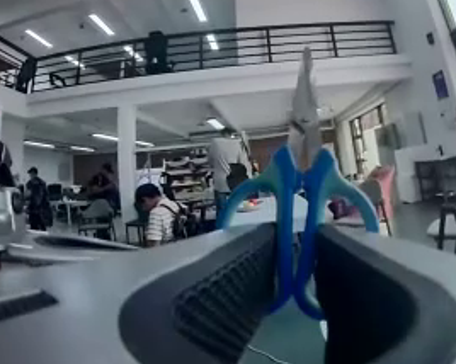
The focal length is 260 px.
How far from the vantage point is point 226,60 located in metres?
4.393

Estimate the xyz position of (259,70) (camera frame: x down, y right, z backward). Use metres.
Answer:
(-1.679, 0.431, -3.657)

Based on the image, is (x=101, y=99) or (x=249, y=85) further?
(x=101, y=99)

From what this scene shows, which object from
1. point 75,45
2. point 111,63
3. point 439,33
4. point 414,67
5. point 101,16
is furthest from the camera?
point 75,45

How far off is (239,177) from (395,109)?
3.773m

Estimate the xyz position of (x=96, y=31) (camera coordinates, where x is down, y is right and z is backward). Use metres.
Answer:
(-3.935, -4.024, -6.462)

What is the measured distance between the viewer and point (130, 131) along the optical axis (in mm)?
4312

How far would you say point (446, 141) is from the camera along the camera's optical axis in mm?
3086

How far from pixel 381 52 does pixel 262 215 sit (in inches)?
163.96

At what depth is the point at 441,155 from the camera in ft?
10.732

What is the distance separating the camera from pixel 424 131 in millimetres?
3597

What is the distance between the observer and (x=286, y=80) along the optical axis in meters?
3.675

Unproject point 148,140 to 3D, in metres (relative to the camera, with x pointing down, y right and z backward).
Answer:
(-0.965, -1.984, -6.516)

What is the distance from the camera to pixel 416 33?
3080mm

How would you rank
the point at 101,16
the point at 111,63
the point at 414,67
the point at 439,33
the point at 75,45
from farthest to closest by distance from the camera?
the point at 75,45
the point at 101,16
the point at 111,63
the point at 414,67
the point at 439,33

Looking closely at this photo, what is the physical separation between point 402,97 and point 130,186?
524.7 centimetres

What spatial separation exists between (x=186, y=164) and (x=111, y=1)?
4.431 meters

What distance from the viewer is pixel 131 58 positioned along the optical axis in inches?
184.68

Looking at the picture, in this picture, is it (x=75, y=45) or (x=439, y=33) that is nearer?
(x=439, y=33)

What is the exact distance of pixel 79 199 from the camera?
7594 mm

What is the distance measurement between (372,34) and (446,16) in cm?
151.7

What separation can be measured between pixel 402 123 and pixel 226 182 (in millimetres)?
3462

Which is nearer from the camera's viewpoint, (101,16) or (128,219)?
(128,219)
